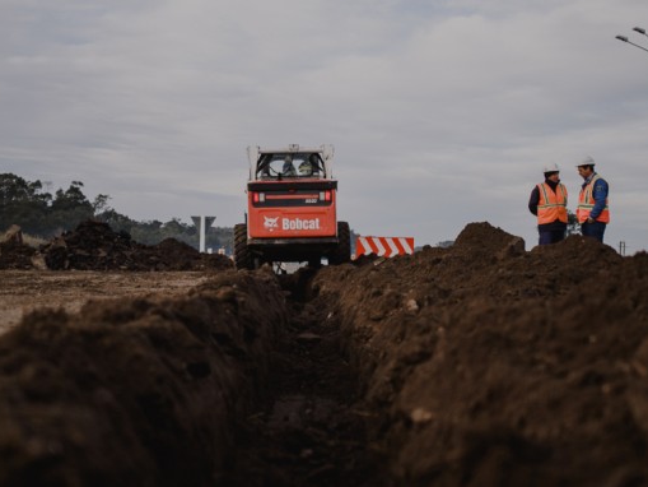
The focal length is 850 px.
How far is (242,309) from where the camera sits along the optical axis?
26.0 ft

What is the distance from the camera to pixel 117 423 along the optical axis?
3356mm

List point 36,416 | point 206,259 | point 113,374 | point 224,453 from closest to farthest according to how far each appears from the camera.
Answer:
point 36,416 → point 113,374 → point 224,453 → point 206,259

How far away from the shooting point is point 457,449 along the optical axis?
342cm

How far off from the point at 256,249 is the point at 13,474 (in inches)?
616

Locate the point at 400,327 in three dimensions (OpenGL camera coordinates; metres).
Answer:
(0.60, -0.66, -6.76)

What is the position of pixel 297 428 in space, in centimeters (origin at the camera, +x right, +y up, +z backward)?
(-19, -134, -618)

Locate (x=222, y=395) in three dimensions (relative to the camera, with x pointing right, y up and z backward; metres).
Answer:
(-0.62, -0.92, -5.18)

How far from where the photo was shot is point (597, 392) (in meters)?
3.42

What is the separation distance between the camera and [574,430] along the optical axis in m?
3.22

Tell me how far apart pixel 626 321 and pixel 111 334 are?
259 centimetres

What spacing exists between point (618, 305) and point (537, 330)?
481 millimetres

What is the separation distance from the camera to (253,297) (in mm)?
9419

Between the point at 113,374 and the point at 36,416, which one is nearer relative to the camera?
the point at 36,416

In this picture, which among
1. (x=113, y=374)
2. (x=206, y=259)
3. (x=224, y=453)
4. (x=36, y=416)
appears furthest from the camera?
(x=206, y=259)

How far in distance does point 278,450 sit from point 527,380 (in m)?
2.31

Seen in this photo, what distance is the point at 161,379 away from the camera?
4197 millimetres

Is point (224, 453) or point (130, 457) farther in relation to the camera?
point (224, 453)

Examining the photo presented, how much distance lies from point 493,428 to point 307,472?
2.22 m

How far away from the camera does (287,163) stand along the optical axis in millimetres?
18871

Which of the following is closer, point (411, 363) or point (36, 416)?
point (36, 416)

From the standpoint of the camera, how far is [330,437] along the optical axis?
19.6ft

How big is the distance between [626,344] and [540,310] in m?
0.86
